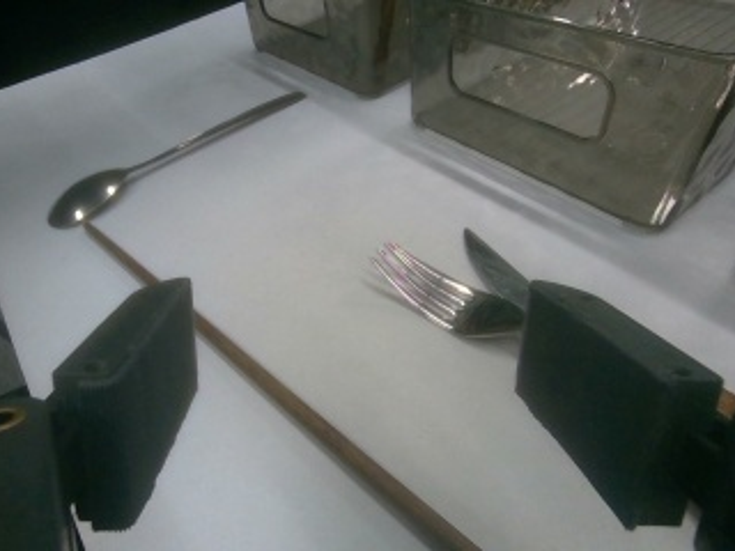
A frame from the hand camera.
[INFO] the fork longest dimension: 2.6 inches.
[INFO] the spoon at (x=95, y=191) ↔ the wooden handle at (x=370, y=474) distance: 8.9 inches.
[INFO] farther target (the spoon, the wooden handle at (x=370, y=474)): The spoon.
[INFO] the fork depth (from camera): 7.8 inches.
